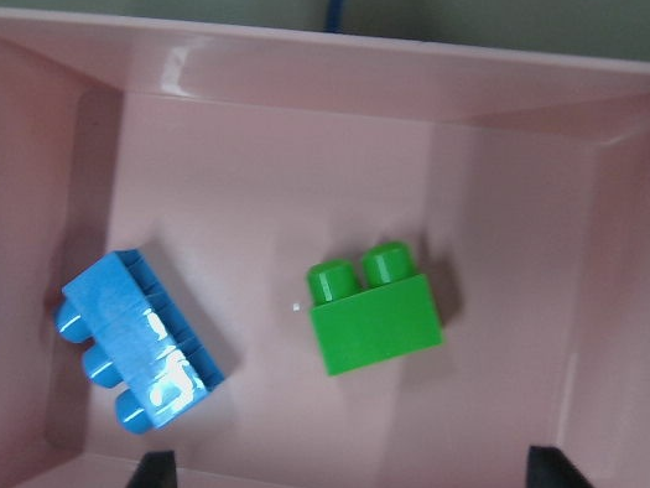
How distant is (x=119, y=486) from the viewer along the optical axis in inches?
12.47

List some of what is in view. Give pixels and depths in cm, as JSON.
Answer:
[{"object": "blue block", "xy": [140, 357], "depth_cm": 31.1}, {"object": "green block", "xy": [375, 317], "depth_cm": 30.3}]

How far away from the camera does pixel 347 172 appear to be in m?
0.333

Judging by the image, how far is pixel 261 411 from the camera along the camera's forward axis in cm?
34.2

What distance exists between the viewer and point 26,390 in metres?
0.339

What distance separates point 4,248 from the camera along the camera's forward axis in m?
0.303

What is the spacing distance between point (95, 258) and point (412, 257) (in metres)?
0.190

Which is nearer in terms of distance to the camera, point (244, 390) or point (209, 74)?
point (209, 74)

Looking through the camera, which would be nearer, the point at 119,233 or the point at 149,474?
the point at 149,474

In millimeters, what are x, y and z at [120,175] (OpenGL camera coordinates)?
(-123, 41, -342)

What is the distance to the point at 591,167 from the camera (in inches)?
12.54

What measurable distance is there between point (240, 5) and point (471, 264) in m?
0.202

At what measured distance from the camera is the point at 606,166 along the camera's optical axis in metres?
0.309

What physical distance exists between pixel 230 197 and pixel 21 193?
0.377 feet

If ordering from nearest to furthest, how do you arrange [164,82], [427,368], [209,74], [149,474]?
[149,474] → [209,74] → [164,82] → [427,368]

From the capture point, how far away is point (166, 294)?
32.9 cm

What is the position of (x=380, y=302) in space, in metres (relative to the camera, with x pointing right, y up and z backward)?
(0.029, -0.031, -0.302)

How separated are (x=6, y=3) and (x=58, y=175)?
11.3cm
